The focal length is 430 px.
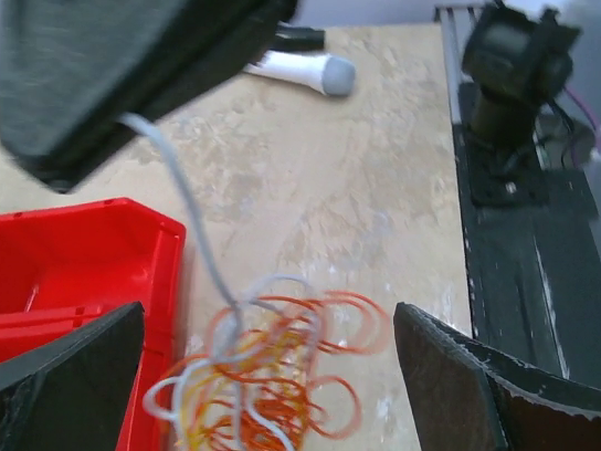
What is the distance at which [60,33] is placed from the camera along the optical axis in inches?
3.33

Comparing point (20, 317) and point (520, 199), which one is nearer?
point (20, 317)

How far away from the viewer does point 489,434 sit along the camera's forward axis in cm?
7.9

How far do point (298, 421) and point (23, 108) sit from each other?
12.27 inches

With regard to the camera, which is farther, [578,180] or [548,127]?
[548,127]

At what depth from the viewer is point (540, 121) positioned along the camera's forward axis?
0.497m

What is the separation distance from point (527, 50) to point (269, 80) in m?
0.349

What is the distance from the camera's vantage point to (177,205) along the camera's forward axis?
19.18 inches

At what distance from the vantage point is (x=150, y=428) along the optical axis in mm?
305

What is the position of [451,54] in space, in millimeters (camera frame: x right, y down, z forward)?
(208, -236, 606)

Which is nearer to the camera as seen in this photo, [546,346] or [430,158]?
[546,346]

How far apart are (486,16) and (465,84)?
17.7cm

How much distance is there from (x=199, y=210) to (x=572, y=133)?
42.0 centimetres

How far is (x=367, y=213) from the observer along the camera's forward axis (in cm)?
45.2

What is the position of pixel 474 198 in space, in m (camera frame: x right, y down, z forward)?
(0.176, -0.027, 0.440)

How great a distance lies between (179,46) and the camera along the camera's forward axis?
0.092 m

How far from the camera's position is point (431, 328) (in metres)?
0.115
